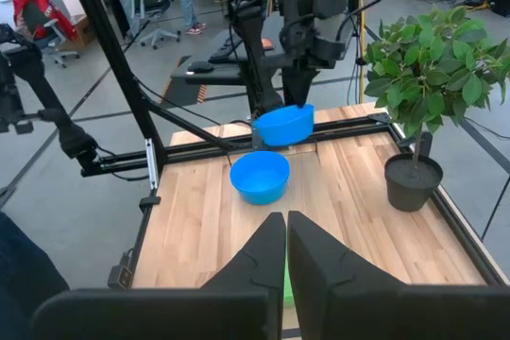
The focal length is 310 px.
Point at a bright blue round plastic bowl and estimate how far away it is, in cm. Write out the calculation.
Position in the image: (261, 169)
Endpoints: (230, 178), (287, 178)
Size in pixels = 287 - 230 = 57 px
Real size ≈ 11.3 cm
Depth = focal length * real size / size in pixels = 310 * 11.3 / 57 = 61.5 cm
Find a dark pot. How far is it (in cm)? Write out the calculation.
Position in the image: (412, 183)
Endpoints: (413, 165), (413, 211)
Size in pixels = 211 - 165 = 46 px
Real size ≈ 10.4 cm
Depth = focal length * real size / size in pixels = 310 * 10.4 / 46 = 70.1 cm
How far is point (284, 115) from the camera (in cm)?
64.7
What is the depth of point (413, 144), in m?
0.87
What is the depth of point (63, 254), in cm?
185.7
